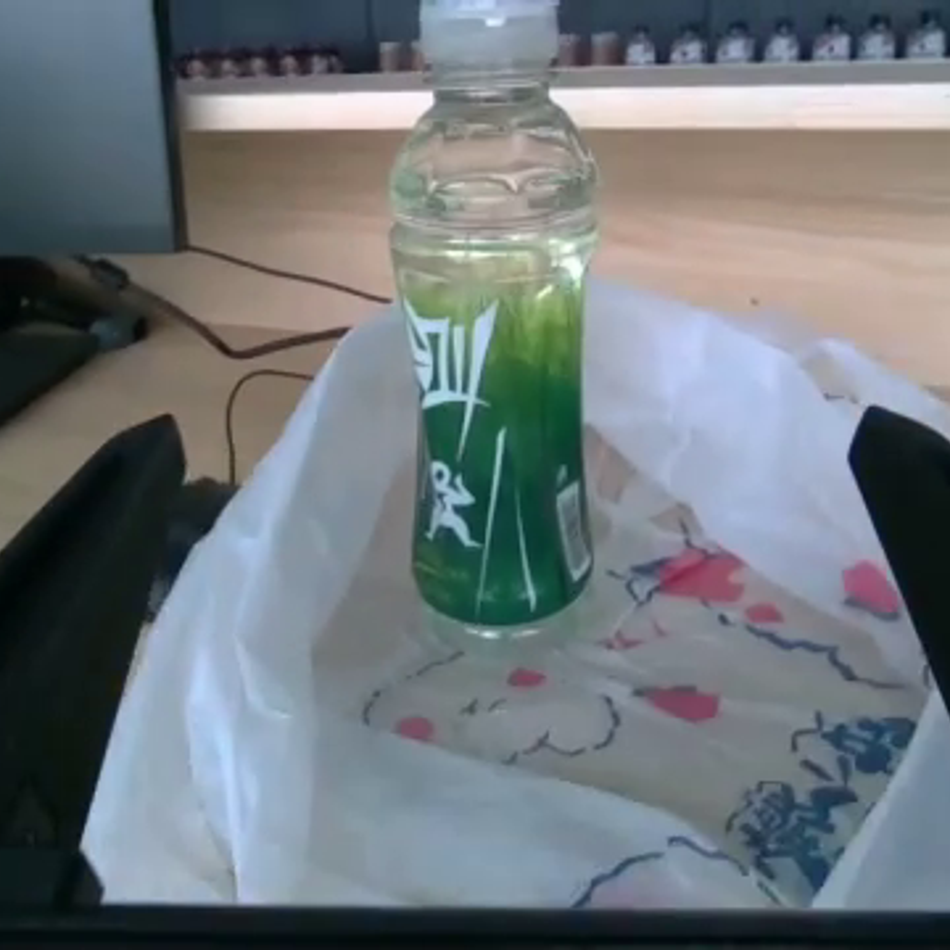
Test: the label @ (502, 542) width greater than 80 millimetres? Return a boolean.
false
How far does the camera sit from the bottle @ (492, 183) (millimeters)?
246 millimetres
